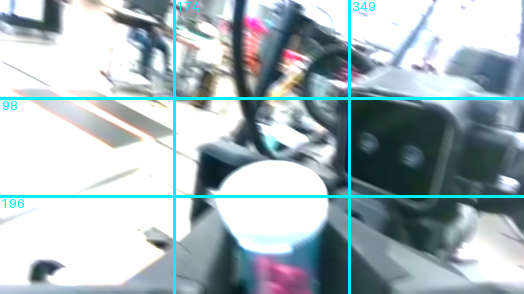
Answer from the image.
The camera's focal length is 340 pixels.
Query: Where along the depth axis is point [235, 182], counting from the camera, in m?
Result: 0.09 m
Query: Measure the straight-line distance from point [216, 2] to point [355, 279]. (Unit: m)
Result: 5.62 m
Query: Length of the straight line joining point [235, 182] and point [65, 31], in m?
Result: 6.59 m
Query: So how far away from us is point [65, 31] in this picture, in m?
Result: 5.44 m
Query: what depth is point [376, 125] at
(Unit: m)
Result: 0.14 m
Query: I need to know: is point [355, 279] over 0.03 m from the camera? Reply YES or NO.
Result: YES
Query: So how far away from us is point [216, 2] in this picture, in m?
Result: 5.17 m
